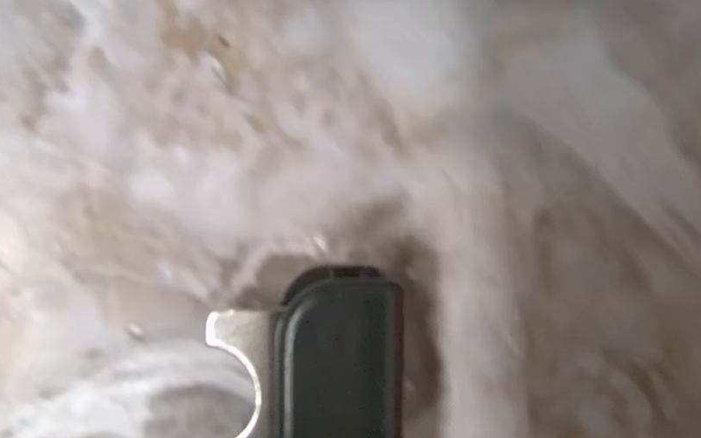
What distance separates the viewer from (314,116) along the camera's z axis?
93mm

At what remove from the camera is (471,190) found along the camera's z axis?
0.319 ft

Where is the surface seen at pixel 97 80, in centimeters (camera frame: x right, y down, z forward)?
(-3.9, -2.0, 8.8)

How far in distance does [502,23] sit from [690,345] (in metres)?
0.060

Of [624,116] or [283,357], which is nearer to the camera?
[283,357]

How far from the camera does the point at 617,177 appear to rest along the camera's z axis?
101 millimetres

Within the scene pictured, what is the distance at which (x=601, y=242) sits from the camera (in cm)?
10.1

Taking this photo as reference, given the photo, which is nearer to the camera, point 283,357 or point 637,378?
point 283,357

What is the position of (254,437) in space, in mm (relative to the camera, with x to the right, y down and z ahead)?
(-16, 33, 93)

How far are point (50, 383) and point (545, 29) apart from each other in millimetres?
95

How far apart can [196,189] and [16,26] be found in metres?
0.035

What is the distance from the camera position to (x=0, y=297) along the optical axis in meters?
0.087

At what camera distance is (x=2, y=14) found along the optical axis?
8.5 cm

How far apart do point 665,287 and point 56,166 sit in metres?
0.102

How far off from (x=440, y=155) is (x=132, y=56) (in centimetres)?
5.0

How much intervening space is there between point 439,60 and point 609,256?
1.65 inches

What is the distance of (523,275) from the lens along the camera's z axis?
9.9 cm

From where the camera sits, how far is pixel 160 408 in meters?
0.091

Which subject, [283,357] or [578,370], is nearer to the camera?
[283,357]

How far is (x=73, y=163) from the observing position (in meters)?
0.088

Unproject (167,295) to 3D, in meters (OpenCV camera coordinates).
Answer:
(-0.030, 0.011, 0.091)
